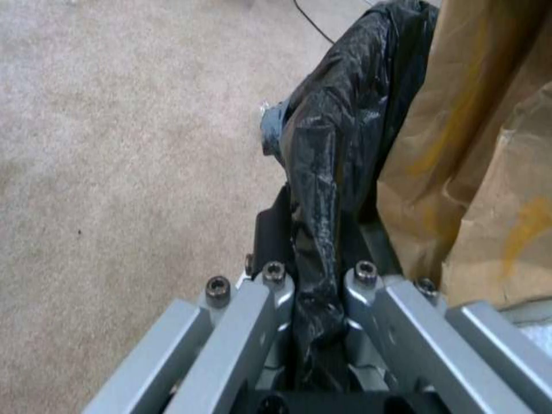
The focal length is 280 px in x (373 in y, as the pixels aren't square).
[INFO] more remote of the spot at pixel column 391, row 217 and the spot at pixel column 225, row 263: the spot at pixel column 225, row 263
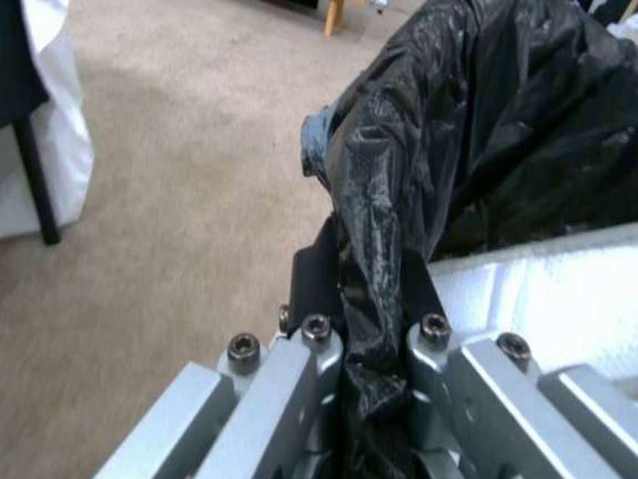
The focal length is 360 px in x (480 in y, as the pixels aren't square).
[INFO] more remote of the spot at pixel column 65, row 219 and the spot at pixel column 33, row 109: the spot at pixel column 65, row 219
